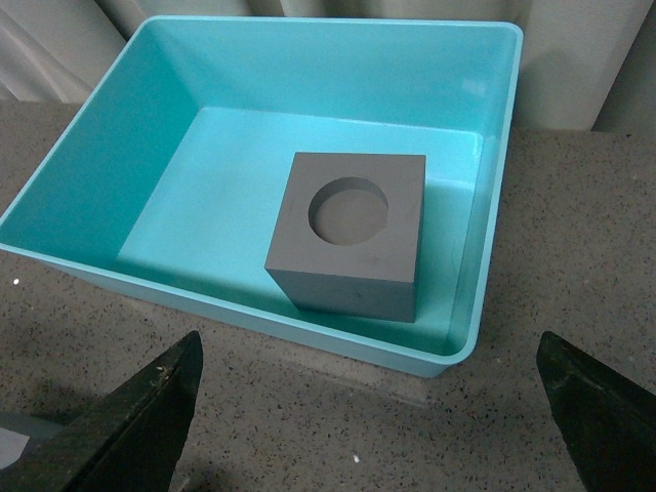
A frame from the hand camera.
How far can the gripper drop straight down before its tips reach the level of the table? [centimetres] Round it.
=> 20 cm
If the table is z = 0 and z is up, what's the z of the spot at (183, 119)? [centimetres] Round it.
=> 2 cm
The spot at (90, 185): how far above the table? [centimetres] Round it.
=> 6 cm
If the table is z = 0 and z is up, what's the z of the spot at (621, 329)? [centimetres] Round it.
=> 0 cm
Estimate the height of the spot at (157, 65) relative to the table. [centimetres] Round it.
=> 8 cm
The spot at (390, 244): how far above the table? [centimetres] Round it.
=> 8 cm
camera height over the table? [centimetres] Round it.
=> 30 cm
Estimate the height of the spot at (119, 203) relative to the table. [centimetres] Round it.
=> 3 cm
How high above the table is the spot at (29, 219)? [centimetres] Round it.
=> 9 cm
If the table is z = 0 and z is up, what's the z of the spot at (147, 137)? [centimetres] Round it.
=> 4 cm
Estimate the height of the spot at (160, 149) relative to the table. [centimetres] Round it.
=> 2 cm
